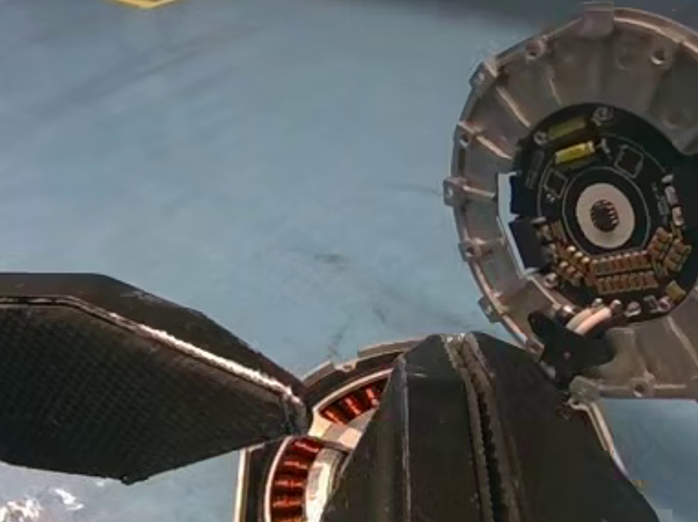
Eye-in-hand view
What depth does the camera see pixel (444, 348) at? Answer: Approximately 10 centimeters
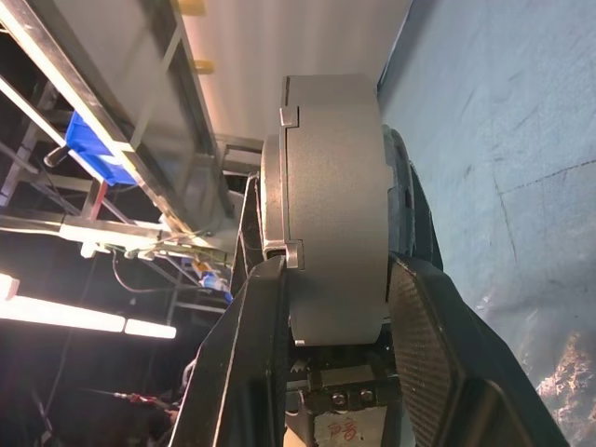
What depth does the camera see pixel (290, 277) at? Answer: Approximately 9 centimeters
